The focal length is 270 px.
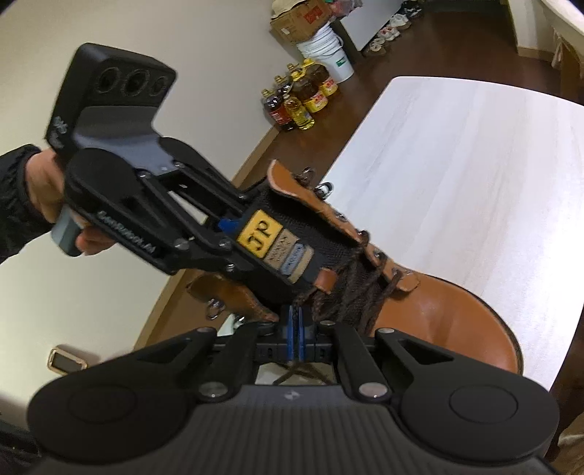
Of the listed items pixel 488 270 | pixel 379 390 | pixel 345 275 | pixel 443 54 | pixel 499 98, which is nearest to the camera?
pixel 379 390

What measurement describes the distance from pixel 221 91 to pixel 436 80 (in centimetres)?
157.6

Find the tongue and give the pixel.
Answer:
[292, 234]

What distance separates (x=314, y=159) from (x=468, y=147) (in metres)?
1.333

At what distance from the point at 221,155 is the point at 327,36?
4.034 feet

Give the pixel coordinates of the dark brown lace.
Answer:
(347, 292)

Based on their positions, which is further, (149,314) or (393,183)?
(149,314)

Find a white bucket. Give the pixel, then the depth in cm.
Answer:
(330, 56), 166.4 cm

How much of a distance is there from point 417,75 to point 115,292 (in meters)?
2.488

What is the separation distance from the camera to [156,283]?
167.8cm

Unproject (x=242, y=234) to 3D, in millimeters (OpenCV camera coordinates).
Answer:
(-31, -9, 158)

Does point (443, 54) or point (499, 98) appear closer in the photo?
point (499, 98)

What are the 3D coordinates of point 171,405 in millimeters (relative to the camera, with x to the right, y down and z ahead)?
(-28, 35, 49)

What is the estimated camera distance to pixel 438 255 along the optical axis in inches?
10.90

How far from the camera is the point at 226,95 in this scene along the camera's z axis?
158.4cm

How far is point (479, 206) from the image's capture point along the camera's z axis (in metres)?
0.266

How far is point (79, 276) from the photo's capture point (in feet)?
4.176

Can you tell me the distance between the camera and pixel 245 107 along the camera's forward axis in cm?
171.3

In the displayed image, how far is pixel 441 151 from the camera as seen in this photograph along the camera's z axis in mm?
329

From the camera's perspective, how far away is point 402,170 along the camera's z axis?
0.356 m
